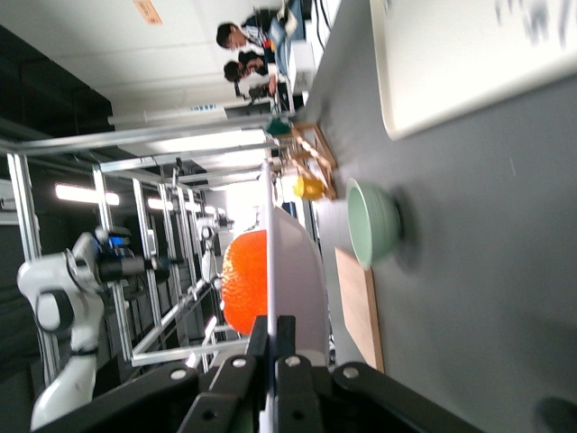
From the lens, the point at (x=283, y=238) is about one hundred seventy-three millimetres away.
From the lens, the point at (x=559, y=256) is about two hundred thirty-one millimetres away.
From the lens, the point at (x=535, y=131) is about two hundred thirty-seven millimetres away.
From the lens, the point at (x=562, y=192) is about two hundred twenty-two millimetres away.
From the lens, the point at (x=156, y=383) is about one hundred six millimetres away.
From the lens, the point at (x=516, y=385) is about two hundred ninety-five millimetres away.
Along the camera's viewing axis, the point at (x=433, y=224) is four hundred nine millimetres out.
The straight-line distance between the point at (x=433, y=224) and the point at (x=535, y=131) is one hundred eighty-five millimetres.
